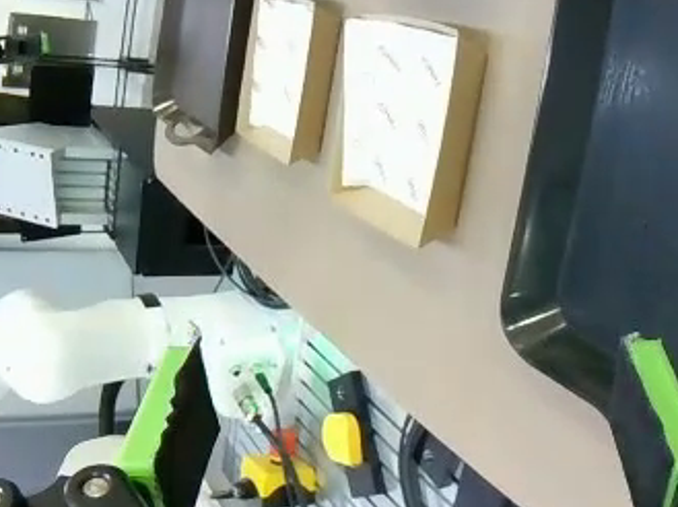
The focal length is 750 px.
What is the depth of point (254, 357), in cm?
97.8
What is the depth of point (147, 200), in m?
1.620
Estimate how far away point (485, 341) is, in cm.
45.5
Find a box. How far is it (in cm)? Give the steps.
Pixel: (409, 75)
Edge pixels: (383, 230), (418, 23)
Size in the image = √((418 − 383)² + (230 − 23)²) = 210 px
Physical size ≈ 14.5 cm
Distance = focal length × physical size / size in the image = 750 × 14.5 / 210 = 51.8 cm
